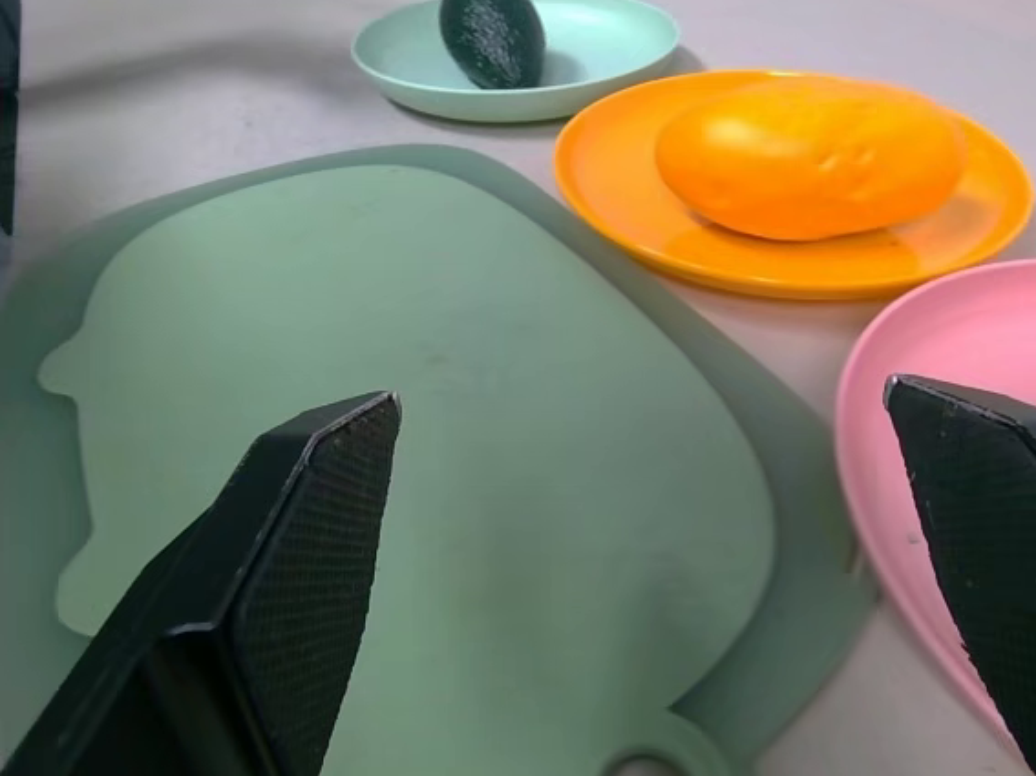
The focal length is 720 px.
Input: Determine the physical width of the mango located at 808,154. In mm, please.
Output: My estimate is 60 mm.
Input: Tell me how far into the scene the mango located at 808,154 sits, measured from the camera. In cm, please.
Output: 24.4 cm.
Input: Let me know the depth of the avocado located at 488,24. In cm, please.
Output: The depth is 36.9 cm.
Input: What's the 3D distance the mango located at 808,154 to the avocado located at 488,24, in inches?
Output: Close to 8.1 in.
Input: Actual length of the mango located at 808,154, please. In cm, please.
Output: close to 10.9 cm
